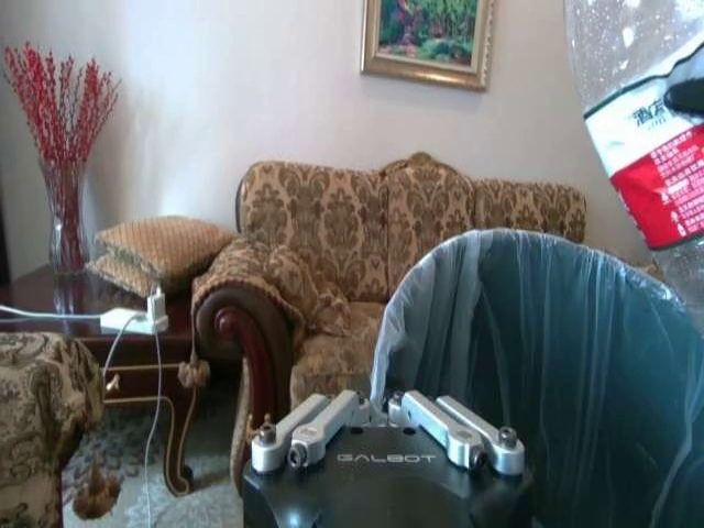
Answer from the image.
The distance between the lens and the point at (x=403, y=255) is 1.92 m.
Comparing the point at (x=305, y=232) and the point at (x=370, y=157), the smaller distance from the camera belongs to the point at (x=305, y=232).
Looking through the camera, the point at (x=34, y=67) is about 1.49 m away.
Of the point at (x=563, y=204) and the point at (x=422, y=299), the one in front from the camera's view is the point at (x=422, y=299).
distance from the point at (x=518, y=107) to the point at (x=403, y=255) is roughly 1.15 m
